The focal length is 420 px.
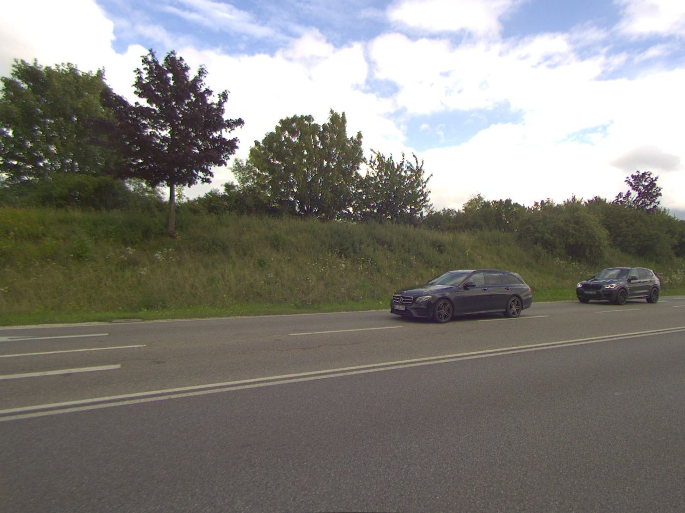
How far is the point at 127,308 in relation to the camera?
14217 millimetres

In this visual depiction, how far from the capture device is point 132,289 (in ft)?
50.9

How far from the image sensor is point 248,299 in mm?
16292

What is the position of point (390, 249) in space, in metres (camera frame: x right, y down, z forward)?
(2.61, -0.36, 22.83)

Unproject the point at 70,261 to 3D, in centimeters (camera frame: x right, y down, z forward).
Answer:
(-1008, 18, 1600)

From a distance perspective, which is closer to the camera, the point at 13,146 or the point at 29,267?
the point at 29,267

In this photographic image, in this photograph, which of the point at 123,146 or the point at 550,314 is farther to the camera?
the point at 123,146

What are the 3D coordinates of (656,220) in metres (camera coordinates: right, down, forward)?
(30.10, -3.33, 39.34)

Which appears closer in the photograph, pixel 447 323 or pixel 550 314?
pixel 447 323

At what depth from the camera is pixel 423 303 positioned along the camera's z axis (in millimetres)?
12078

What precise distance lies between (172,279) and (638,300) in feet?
66.1

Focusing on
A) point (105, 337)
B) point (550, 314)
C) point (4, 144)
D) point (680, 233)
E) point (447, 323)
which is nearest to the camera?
point (105, 337)

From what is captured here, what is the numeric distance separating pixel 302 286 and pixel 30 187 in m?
16.0

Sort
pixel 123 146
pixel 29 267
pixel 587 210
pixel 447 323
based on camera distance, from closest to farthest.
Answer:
pixel 447 323
pixel 29 267
pixel 123 146
pixel 587 210

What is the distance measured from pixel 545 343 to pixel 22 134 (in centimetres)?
2573

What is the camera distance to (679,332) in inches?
372

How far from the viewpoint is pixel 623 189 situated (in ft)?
132

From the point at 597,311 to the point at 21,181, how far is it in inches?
1089

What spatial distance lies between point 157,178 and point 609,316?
17562 millimetres

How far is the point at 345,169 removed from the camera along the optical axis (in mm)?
28094

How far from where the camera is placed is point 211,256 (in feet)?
61.2

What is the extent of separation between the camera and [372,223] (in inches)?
973

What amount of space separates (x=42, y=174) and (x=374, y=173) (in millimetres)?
20222
